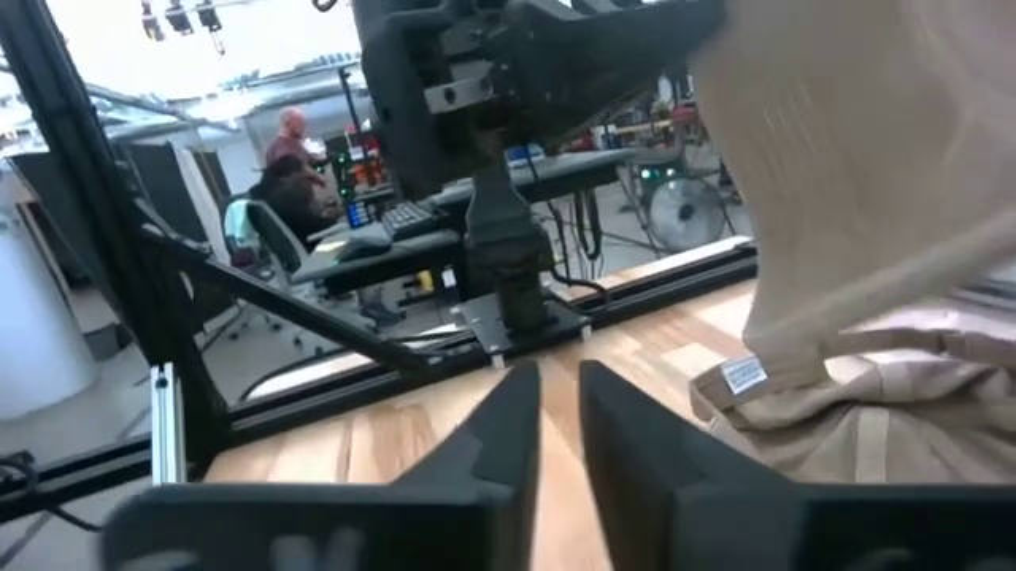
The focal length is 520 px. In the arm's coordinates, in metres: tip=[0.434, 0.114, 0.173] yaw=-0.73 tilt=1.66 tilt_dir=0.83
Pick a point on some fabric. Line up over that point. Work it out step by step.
Fabric: at (912, 425)
Where the gripper would land: below the image
Gap right in the image ≈ 0.205 m
Gap up in the image ≈ 0.174 m
Image right, in the arm's axes = (cos(yaw), sin(yaw)) = (cos(-0.73), sin(-0.73)) = (0.745, -0.667)
Image up, in the arm's axes = (-sin(yaw), cos(yaw)) = (0.667, 0.745)
Move = gap right × image right + gap up × image up = 0.205 × (0.745, -0.667) + 0.174 × (0.667, 0.745) = (0.269, -0.007) m
Goal = tip + move = (0.434, 0.114) + (0.269, -0.007) = (0.703, 0.107) m
Distance to move = √(0.269² + (-0.007)²) = 0.269 m
Lined up to begin with (within 0.02 m)? 0.269 ≥ 0.02, so no
